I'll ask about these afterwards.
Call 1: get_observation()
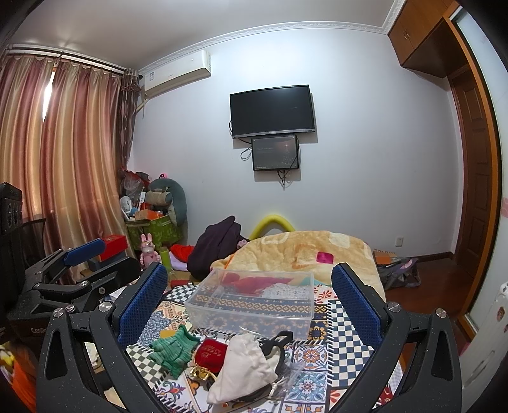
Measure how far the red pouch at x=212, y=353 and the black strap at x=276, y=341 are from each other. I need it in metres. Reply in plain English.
Measured point to point, the red pouch at x=212, y=353 and the black strap at x=276, y=341 are 0.11 metres apart.
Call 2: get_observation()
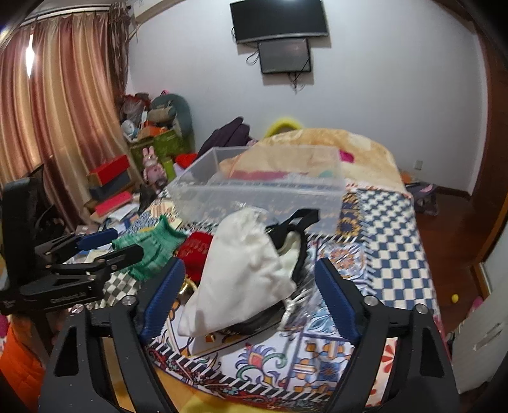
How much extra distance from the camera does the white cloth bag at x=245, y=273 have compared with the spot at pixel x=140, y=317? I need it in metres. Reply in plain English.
The white cloth bag at x=245, y=273 sits deeper in the scene than the spot at pixel x=140, y=317, by 0.09 metres.
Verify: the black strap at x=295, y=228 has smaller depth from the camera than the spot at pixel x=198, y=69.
yes
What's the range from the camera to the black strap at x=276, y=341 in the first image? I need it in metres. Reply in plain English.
Seen from the camera, the black strap at x=276, y=341 in the first image lies at a depth of 0.26 metres.
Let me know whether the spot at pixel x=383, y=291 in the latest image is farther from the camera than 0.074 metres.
yes
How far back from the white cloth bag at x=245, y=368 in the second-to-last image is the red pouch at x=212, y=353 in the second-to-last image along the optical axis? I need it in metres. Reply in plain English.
The camera's distance to the red pouch at x=212, y=353 in the second-to-last image is greater than its distance to the white cloth bag at x=245, y=368 in the second-to-last image by 0.06 metres.
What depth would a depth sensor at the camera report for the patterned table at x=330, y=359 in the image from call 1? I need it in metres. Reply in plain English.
The camera is separated from the patterned table at x=330, y=359 in the image from call 1 by 0.25 metres.
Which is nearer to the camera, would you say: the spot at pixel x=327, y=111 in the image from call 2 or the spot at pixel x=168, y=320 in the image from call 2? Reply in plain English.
Comparing how far the spot at pixel x=327, y=111 in the image from call 2 and the spot at pixel x=168, y=320 in the image from call 2 are from the camera, the nearer is the spot at pixel x=168, y=320 in the image from call 2.
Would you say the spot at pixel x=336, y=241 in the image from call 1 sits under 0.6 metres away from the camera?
no
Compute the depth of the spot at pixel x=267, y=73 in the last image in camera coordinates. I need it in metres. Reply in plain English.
The camera is separated from the spot at pixel x=267, y=73 in the last image by 1.31 metres.
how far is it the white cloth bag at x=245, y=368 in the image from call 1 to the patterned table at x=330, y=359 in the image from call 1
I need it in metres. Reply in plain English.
From the white cloth bag at x=245, y=368 in the image from call 1 to the patterned table at x=330, y=359 in the image from call 1 it is 0.17 metres.
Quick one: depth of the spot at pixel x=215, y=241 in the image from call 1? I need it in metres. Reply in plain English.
The spot at pixel x=215, y=241 in the image from call 1 lies at roughly 1.11 metres from the camera.
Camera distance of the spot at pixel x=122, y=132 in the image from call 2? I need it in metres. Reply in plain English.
The photo places the spot at pixel x=122, y=132 in the image from call 2 at a depth of 1.55 metres.
